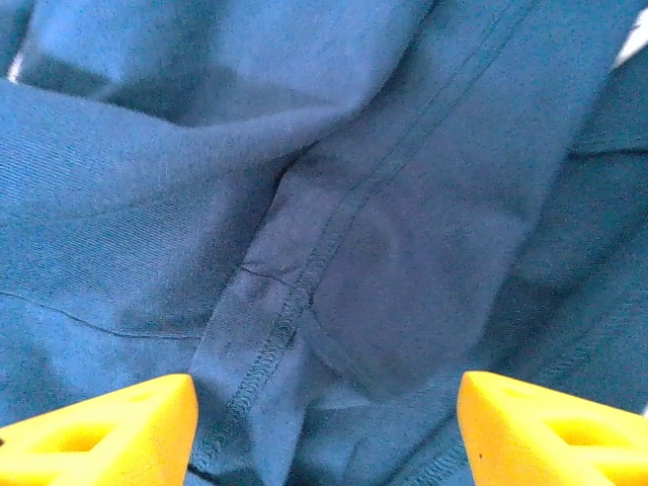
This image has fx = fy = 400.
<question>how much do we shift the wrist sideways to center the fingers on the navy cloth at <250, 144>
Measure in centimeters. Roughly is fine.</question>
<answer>Left 2 cm</answer>
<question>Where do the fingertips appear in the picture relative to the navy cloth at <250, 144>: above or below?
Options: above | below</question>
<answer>below</answer>
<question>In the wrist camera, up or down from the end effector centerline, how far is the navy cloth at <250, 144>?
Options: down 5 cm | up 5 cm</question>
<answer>up 5 cm</answer>
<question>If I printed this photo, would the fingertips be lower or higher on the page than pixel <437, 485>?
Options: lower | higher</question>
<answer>higher</answer>
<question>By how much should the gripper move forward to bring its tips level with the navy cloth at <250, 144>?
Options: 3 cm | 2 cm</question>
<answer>3 cm</answer>
